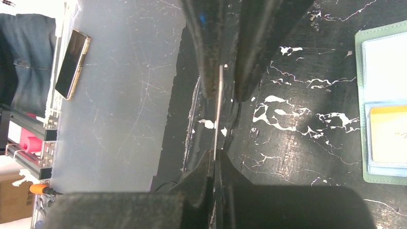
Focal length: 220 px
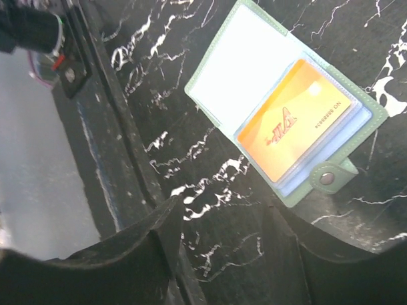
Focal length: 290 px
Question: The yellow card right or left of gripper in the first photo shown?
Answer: right

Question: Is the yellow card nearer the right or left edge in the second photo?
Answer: right

